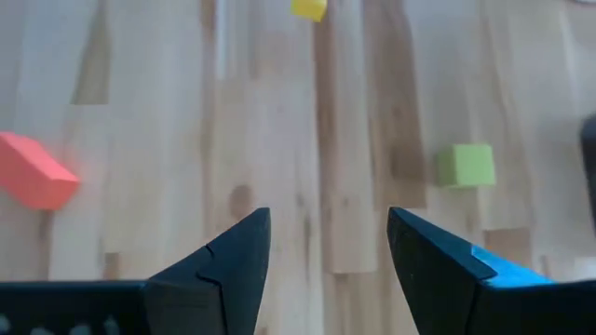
[INFO] the light green cube width, estimated: 4.4 cm
[INFO] dist the red block seen at [35, 172] to the light green cube seen at [467, 165]: 32.2 cm
[INFO] depth reading for the red block: 22.3 cm
